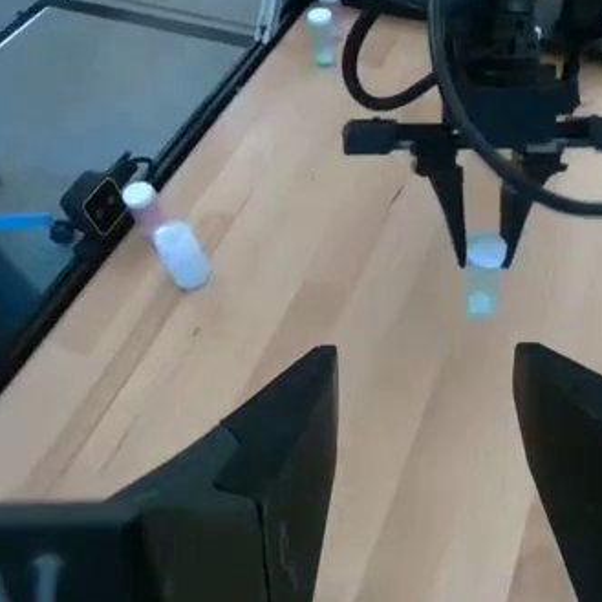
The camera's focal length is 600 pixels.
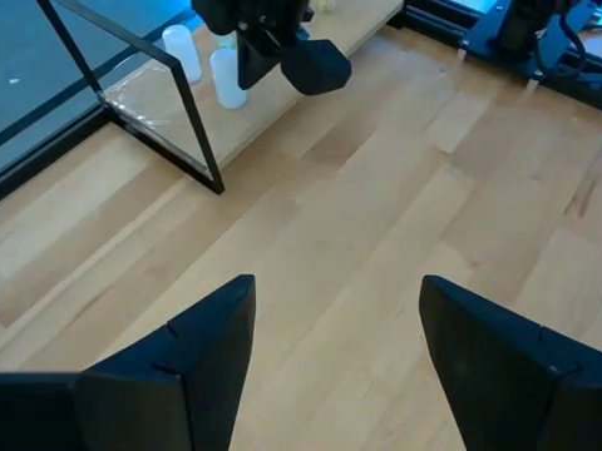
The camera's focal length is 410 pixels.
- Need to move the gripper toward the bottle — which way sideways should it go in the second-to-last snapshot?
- Left
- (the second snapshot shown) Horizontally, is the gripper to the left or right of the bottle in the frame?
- Right
